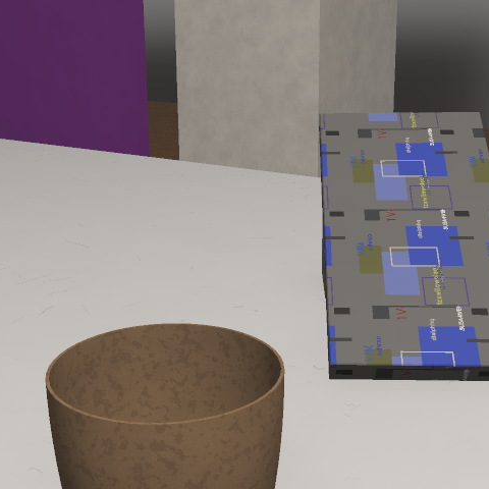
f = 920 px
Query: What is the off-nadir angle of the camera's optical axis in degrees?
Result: 73°
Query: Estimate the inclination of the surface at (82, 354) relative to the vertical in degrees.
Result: 1°
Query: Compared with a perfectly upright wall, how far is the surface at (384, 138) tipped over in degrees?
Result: 59°
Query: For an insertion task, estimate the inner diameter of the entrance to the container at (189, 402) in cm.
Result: 8 cm
